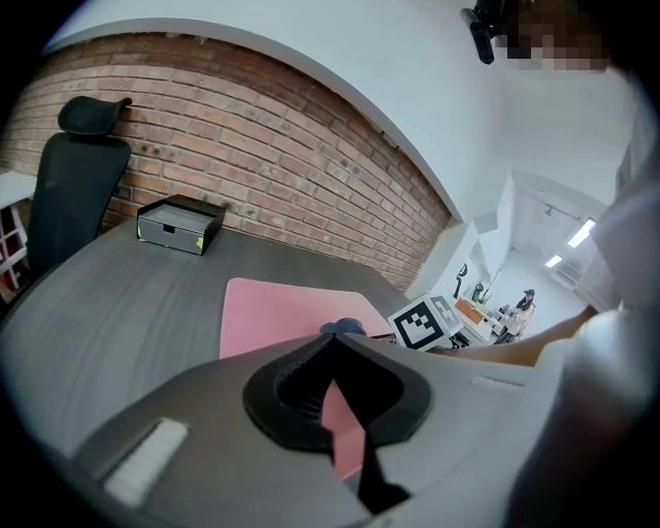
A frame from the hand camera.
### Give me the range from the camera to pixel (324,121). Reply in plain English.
About 50cm.

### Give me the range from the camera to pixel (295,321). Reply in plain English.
About 31cm.

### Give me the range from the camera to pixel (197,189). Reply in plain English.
About 44cm.

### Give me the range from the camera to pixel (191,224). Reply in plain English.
About 32cm.

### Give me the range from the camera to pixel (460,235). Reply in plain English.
About 112cm.

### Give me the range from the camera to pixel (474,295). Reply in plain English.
About 269cm.

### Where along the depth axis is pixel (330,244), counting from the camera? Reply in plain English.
About 80cm from the camera.

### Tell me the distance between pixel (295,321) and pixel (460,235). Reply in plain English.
My estimate is 148cm.

